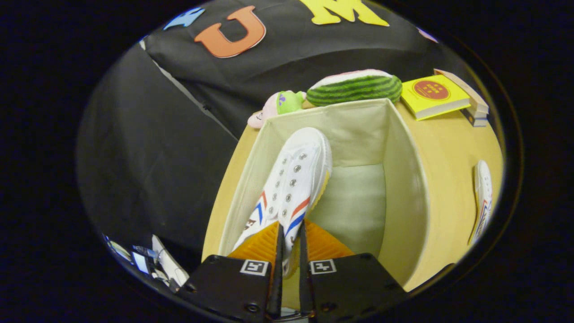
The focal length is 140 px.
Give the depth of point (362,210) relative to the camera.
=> 8.7 inches.
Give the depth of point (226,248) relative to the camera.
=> 5.3 inches.
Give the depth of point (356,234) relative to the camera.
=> 7.8 inches.
